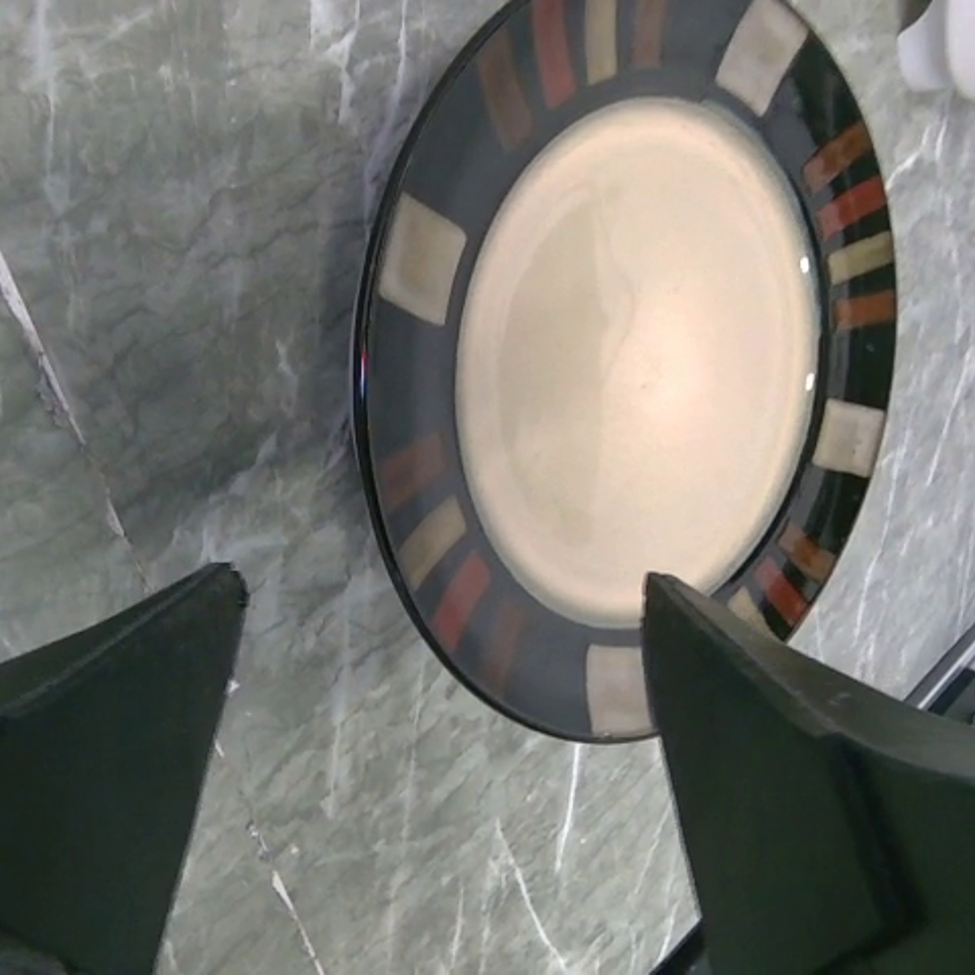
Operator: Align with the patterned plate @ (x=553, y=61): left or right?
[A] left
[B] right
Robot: B
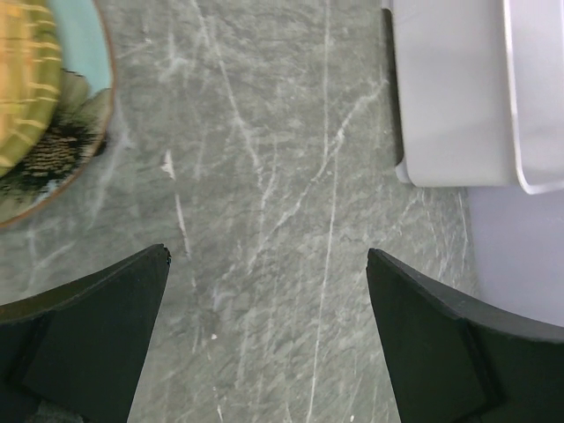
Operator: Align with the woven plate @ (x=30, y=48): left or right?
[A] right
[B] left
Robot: B
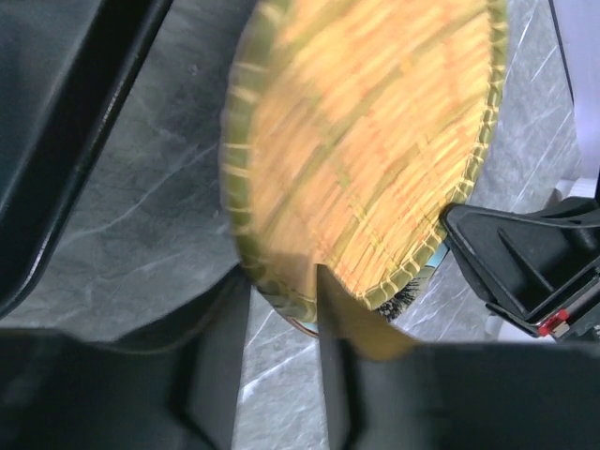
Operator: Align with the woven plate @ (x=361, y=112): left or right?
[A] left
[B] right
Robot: B
